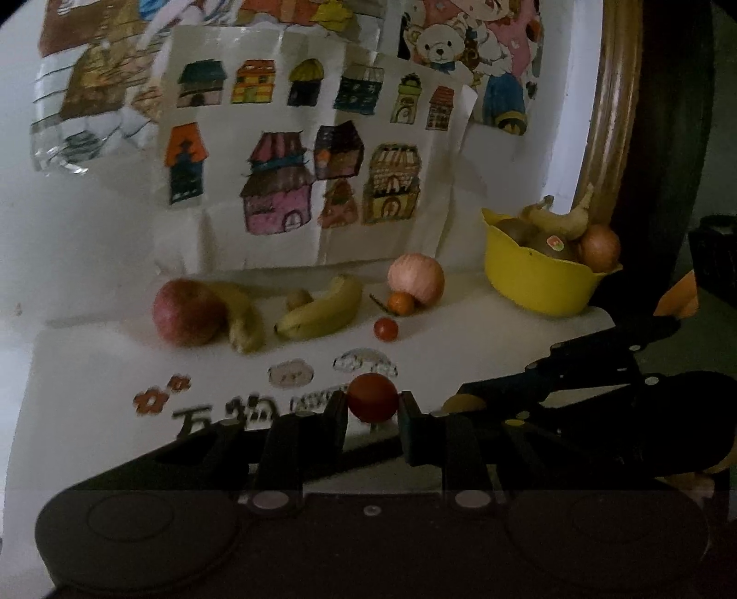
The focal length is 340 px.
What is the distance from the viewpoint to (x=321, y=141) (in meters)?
0.330

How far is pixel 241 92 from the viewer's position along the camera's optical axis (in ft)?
0.875

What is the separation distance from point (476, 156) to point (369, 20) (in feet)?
0.807

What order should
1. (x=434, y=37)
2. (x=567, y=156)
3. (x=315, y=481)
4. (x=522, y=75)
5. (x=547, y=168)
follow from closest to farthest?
(x=315, y=481) < (x=434, y=37) < (x=522, y=75) < (x=567, y=156) < (x=547, y=168)

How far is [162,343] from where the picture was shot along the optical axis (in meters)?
0.294

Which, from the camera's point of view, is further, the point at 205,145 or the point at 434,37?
the point at 434,37

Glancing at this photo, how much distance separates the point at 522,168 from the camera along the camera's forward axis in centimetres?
49.2

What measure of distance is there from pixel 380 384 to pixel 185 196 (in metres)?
0.284

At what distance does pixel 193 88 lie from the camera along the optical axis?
24.1 centimetres

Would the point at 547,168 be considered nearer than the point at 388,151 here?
No

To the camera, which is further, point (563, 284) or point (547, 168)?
point (547, 168)

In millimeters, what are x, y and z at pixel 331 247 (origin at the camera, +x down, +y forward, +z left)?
(-82, 400, 47)

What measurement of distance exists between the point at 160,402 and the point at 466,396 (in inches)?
9.14

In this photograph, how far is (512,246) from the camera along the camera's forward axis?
396mm

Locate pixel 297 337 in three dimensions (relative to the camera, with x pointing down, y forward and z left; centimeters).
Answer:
(1.9, 32.8, 7.1)

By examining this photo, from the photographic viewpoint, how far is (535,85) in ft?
1.346

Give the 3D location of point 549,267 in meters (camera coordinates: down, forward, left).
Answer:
(-0.059, 0.372, -0.214)

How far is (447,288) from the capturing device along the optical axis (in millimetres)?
473

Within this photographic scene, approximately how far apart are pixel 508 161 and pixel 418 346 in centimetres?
34.0

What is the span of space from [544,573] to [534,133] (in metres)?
0.596

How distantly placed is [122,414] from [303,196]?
28.3 cm

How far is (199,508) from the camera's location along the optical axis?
0.052 m

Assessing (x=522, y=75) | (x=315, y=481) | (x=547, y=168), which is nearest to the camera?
(x=315, y=481)
